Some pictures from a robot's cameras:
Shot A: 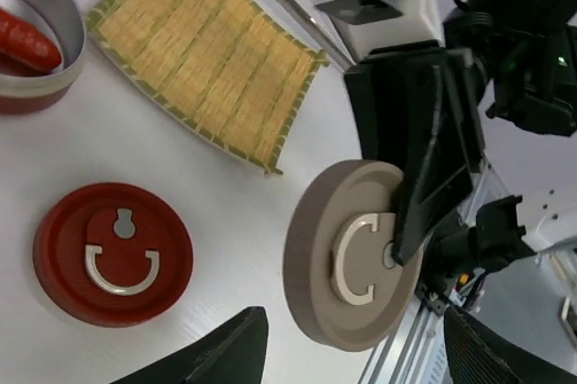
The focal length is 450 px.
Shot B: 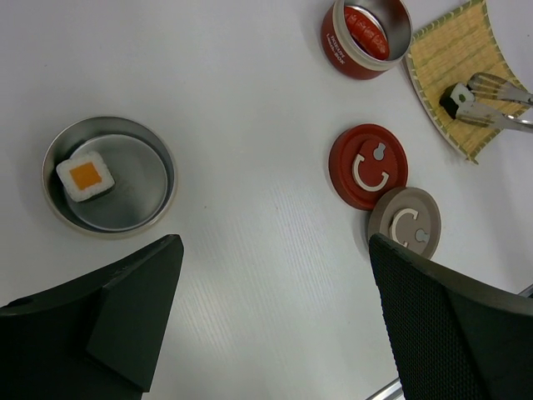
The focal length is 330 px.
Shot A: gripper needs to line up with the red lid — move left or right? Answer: Left
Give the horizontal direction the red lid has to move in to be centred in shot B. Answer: Left
